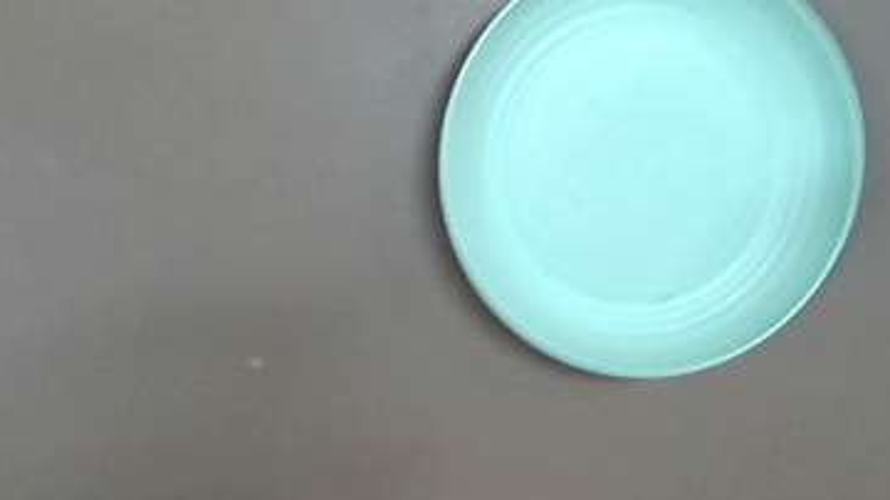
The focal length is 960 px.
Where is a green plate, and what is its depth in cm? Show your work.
Position in the image: (651, 139)
Edge pixels: (441, 158), (864, 158)
Size in the image = 864 − 441 = 423 px
True size ≈ 22.3 cm
Depth = focal length × true size / size in the image = 960 × 22.3 / 423 = 50.6 cm
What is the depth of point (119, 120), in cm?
50.4
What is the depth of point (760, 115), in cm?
51.6
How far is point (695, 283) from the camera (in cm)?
52.4
